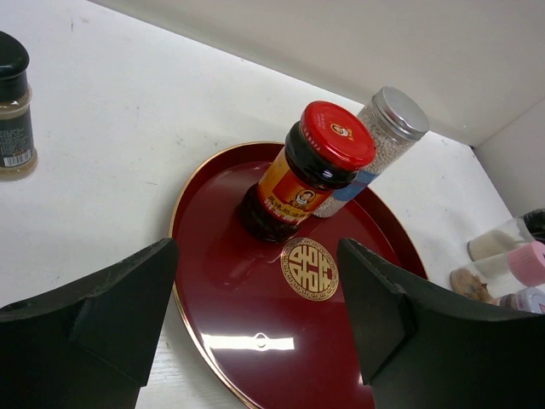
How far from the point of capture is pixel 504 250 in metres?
0.466

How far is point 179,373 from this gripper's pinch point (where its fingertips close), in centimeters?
14.8

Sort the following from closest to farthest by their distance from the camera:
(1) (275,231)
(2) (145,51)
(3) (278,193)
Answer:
(3) (278,193)
(1) (275,231)
(2) (145,51)

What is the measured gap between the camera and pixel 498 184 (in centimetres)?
75.6

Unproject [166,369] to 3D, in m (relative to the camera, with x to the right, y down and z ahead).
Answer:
(-0.071, 0.115, 0.236)

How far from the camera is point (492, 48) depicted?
1.908 ft

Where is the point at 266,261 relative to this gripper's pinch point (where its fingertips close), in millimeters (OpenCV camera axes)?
(5, 34, 173)

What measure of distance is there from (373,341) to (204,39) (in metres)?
0.529

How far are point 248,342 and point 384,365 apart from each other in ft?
0.645

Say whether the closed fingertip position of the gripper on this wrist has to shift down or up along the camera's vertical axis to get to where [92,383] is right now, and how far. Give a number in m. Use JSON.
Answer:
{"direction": "down", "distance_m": 0.025}

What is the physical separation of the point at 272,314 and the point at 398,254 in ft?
0.668

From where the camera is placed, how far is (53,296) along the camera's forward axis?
0.082 meters

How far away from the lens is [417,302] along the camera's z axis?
76mm

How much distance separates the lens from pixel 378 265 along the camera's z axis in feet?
0.350

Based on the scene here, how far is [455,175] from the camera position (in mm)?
642

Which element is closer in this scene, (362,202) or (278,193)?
(278,193)

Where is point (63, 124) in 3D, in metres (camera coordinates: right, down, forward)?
(-0.189, -0.079, 0.306)

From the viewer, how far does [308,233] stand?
0.370m

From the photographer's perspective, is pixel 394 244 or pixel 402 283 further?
pixel 394 244

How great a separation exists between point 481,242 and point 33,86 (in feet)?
1.975

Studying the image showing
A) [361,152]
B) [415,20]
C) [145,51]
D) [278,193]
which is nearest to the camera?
[361,152]

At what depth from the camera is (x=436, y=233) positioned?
498 mm

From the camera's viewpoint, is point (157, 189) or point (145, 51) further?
point (145, 51)

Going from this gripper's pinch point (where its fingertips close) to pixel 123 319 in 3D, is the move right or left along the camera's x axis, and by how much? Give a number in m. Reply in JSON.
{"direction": "left", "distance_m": 0.037}

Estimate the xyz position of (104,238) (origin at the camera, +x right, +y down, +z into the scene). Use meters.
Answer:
(-0.131, 0.023, 0.267)

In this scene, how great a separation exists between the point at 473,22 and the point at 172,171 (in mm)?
548

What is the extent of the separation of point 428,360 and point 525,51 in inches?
29.68
